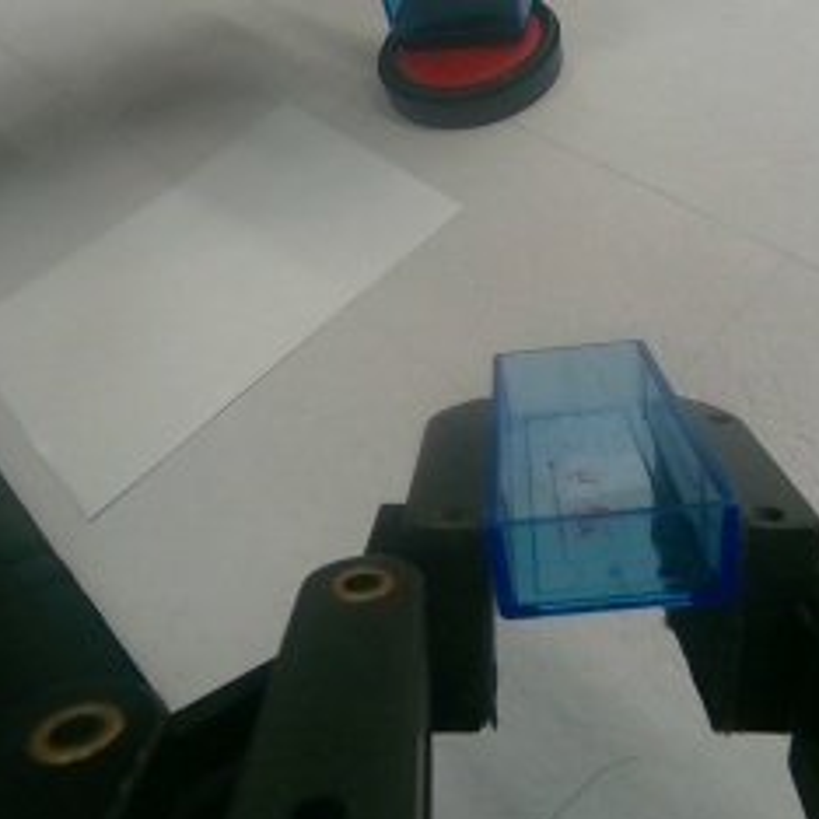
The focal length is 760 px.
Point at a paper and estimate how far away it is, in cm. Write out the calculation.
Pixel: (141, 334)
Edges: (22, 426), (356, 148)
Span in the image = √((356 - 22)² + (426 - 148)²) = 435 px
Real span ≈ 14.5 cm
Depth = focal length · real span / span in the image = 760 · 14.5 / 435 = 25.3 cm
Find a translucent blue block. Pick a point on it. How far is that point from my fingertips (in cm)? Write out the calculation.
Where the fingertips would meet: pixel (569, 463), depth ≈ 11.2 cm
Translucent blue block: pixel (610, 533), depth ≈ 7.6 cm
Ahead = object depth - fingertip depth = 7.6 - 11.2 = -3.6 cm
Right of the fingertips ≈ 0.1 cm
Down from the fingertips ≈ 0.5 cm
Total distance = √(ahead² + right² + down²) = √((-3.6)² + 0.1² + 0.5²) = 3.6 cm
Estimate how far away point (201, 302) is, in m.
0.249
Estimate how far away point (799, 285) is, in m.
0.212
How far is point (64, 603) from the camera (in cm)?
19.8
